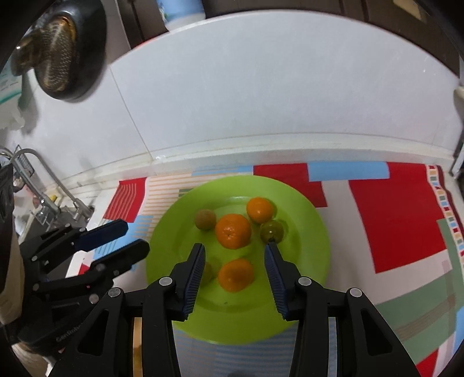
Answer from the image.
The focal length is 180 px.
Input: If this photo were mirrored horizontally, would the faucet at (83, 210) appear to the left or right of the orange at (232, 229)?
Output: right
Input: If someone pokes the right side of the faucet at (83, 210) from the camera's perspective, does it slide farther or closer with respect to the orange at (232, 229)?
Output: farther
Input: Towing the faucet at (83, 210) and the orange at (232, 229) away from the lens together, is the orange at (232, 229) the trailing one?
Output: yes
